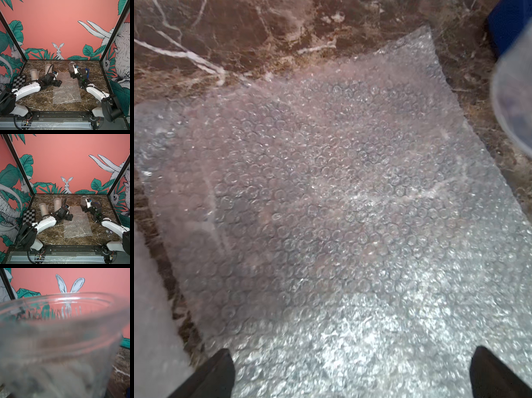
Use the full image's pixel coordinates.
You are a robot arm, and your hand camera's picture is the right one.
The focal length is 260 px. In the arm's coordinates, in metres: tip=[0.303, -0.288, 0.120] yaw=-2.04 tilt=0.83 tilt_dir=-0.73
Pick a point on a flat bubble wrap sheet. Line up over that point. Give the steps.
Flat bubble wrap sheet: at (346, 229)
Spot straight below the gripper: (311, 333)
Gap right in the image ≈ 0.026 m
Gap up in the image ≈ 0.076 m
Image right, in the arm's axes = (cos(yaw), sin(yaw)) = (cos(-2.04), sin(-2.04)) = (-0.452, -0.892)
Image up, in the arm's axes = (-sin(yaw), cos(yaw)) = (0.892, -0.452)
Move = gap right · image right + gap up · image up = 0.026 · (-0.452, -0.892) + 0.076 · (0.892, -0.452) = (0.056, -0.058) m
Goal = tip + move = (0.303, -0.288) + (0.056, -0.058) = (0.359, -0.346) m
Length of the move = √(0.056² + (-0.058)²) = 0.081 m
Already lined up (within 0.02 m)? 0.081 ≥ 0.02, so no
